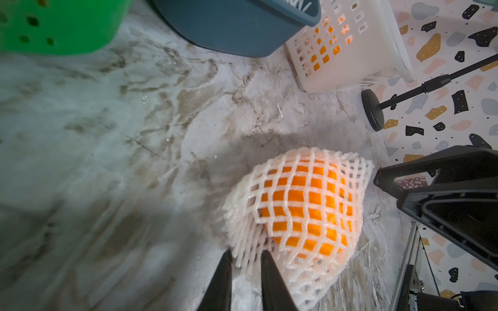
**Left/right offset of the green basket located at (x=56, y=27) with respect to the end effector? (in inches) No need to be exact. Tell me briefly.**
About 3 in left, I think.

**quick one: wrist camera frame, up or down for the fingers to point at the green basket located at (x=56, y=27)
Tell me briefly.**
Needs to go up.

